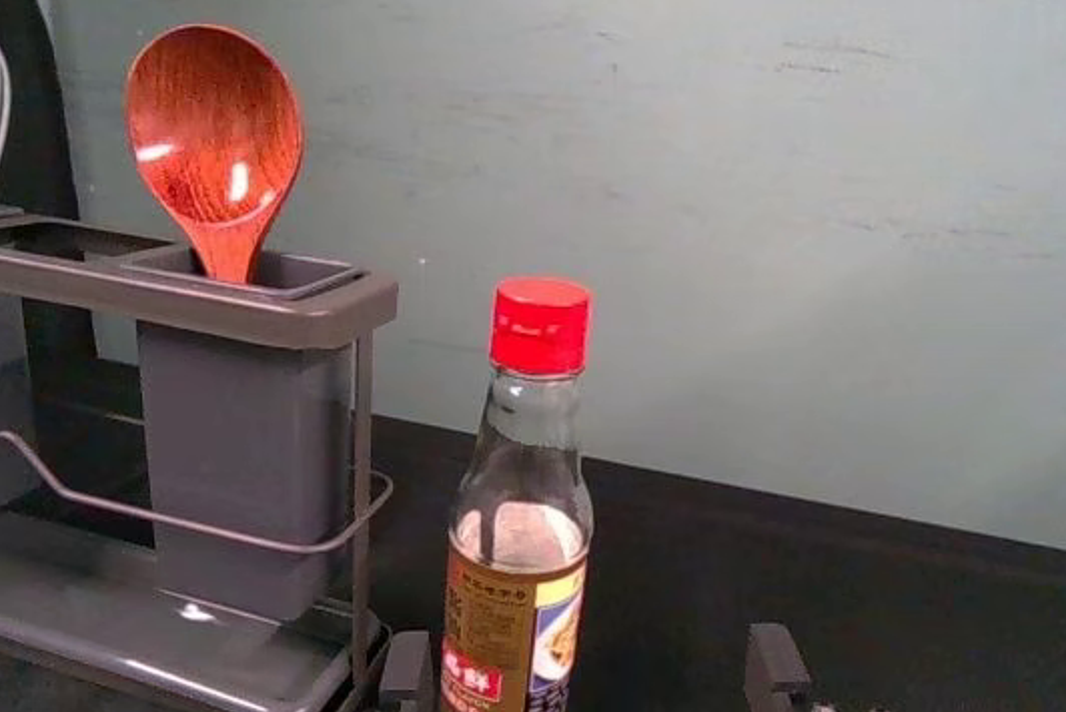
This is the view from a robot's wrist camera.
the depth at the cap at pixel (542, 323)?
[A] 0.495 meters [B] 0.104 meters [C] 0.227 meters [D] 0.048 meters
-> [C]
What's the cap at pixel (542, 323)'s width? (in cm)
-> 2.8 centimeters
